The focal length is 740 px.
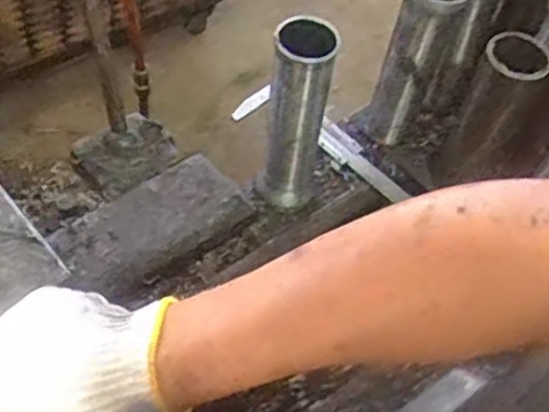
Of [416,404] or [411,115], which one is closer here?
[416,404]

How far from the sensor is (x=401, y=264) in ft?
1.093

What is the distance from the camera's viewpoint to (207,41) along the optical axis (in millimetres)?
2003

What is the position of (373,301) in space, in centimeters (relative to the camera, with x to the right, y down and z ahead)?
(4.5, 4.4, 33.7)

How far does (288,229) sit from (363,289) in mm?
340

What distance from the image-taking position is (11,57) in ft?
5.662

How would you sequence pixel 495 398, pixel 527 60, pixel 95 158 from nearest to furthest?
pixel 495 398 → pixel 527 60 → pixel 95 158

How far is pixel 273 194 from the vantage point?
0.681 m

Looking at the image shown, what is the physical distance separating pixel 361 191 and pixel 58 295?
15.12 inches

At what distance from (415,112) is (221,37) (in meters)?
1.359

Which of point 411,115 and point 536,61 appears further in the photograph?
point 411,115

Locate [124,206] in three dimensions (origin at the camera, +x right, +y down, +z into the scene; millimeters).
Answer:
(-130, 1, 636)

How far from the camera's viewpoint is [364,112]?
0.730 metres

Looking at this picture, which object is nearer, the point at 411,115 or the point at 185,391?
the point at 185,391

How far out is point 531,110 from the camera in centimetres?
59.1

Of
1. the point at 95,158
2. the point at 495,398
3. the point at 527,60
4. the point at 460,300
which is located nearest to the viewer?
the point at 460,300

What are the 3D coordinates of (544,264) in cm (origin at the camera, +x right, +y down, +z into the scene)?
(11.5, 2.5, 31.3)

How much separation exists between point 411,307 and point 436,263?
0.023m

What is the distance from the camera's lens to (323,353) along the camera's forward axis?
0.343 m

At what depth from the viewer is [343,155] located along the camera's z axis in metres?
0.728

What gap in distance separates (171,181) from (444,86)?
0.913 feet

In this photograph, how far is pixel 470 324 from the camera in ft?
1.085

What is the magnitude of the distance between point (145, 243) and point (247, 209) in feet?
0.319
